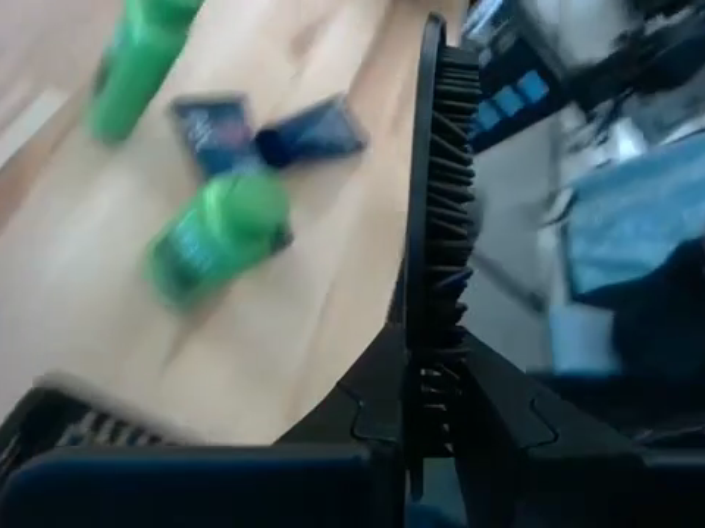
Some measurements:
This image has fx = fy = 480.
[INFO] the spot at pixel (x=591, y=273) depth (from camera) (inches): 86.8
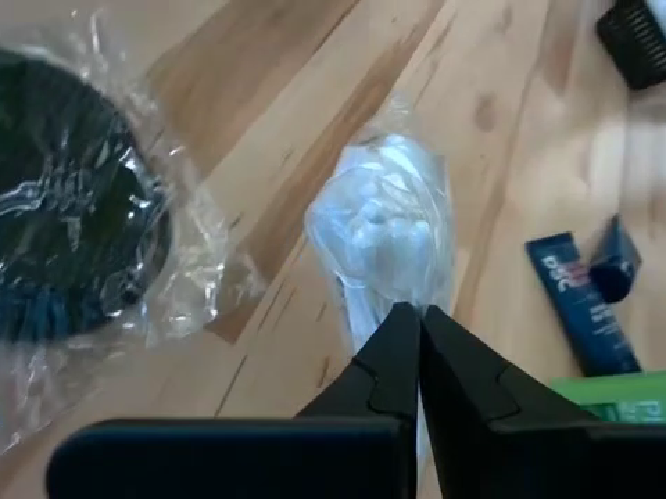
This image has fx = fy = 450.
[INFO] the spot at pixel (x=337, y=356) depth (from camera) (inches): 7.2
